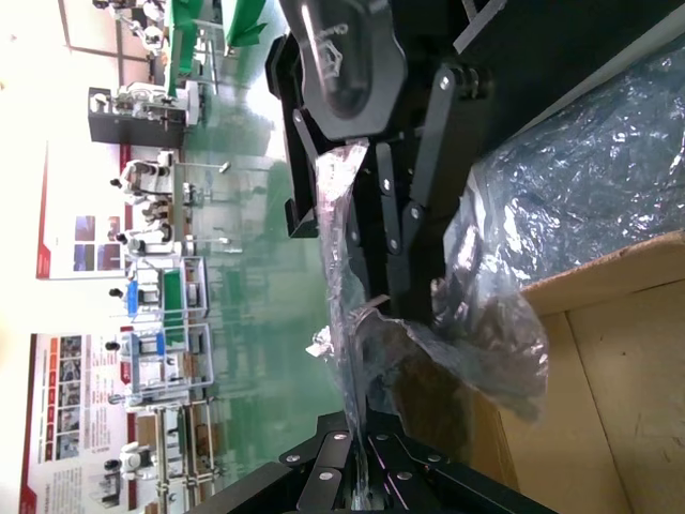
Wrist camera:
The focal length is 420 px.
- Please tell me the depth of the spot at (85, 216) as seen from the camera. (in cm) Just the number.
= 661.8
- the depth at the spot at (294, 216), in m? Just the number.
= 0.649
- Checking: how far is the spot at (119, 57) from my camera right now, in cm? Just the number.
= 684.1
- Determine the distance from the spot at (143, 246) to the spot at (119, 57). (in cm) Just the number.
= 321.1
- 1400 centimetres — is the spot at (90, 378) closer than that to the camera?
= yes
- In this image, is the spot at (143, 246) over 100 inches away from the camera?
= yes
